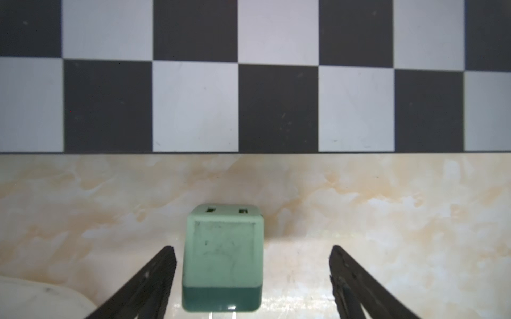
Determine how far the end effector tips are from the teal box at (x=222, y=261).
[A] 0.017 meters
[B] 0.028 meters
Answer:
A
